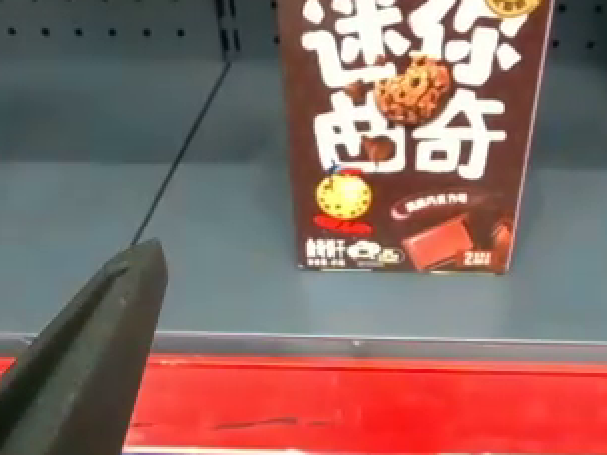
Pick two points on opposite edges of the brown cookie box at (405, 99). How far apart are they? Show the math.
Real size ~ 9.6 cm
Edge pixels: (286, 99), (536, 99)
Size in the image = 536 - 286 = 250 px
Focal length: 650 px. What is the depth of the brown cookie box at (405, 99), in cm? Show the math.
Distance from the camera = focal length * real size / size in the image = 650 * 9.6 / 250 = 25.0 cm
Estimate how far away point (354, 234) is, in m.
0.285
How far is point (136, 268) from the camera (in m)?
0.113
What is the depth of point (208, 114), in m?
0.411
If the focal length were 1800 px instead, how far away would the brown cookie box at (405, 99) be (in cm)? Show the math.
Distance from the camera = focal length * real size / size in the image = 1800 * 9.6 / 250 = 69.1 cm
